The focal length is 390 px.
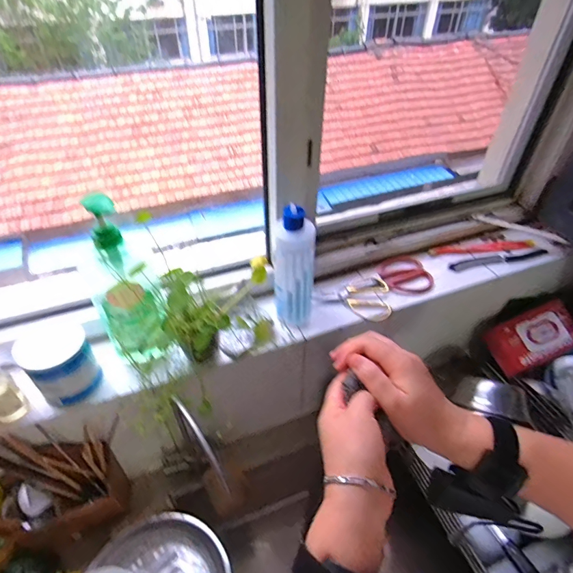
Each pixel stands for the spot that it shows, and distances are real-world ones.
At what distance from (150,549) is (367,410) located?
20.81 inches

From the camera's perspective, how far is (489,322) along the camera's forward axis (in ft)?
2.985

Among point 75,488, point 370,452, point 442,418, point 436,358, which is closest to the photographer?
point 370,452

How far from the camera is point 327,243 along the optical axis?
2.612 feet

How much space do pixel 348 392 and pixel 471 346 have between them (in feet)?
2.221

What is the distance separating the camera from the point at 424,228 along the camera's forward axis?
85.6 cm

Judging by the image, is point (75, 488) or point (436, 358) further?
point (436, 358)

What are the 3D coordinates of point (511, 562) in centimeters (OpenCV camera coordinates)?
(36.8, 45.2, 63.9)

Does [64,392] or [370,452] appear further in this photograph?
[64,392]

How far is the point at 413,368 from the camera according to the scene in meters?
0.359

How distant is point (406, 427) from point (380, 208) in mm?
823

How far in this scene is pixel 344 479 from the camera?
0.290 meters

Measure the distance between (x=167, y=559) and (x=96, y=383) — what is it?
309 mm

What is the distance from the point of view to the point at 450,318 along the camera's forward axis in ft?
3.078

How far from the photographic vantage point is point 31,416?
0.553 m

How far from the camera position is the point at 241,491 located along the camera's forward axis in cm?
72.9

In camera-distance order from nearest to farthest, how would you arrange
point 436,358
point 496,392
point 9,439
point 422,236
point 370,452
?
point 370,452, point 9,439, point 496,392, point 422,236, point 436,358

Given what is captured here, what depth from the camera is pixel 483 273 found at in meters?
0.791

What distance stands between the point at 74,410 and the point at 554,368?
0.909 m

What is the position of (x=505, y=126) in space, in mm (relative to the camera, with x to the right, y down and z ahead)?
(529, -387, 941)

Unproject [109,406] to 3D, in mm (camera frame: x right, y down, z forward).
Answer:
(-268, 181, 589)

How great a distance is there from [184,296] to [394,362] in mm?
240

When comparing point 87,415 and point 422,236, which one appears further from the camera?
point 422,236
